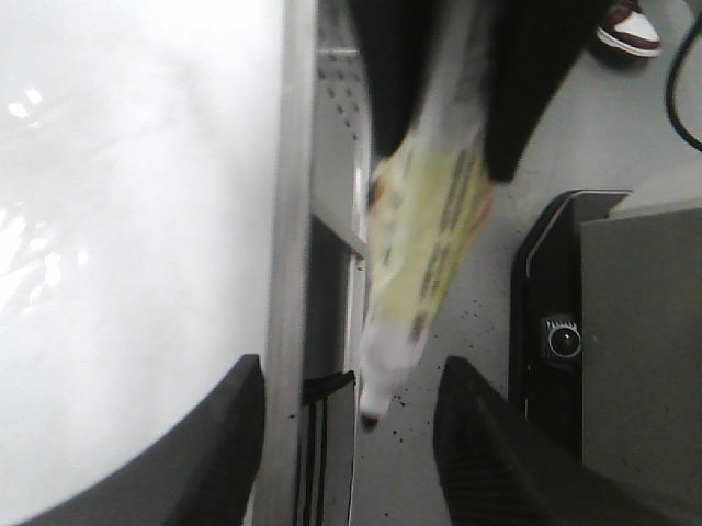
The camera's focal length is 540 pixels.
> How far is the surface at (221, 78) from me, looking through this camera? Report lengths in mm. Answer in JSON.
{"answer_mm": 254}
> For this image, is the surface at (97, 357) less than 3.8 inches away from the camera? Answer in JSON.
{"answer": false}
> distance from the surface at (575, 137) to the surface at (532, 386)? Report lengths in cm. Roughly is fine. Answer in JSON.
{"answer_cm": 51}
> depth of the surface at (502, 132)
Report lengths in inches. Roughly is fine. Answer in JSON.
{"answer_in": 4}
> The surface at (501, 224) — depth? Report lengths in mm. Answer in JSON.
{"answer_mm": 1088}
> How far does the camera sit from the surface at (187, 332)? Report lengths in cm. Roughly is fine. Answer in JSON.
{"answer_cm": 23}
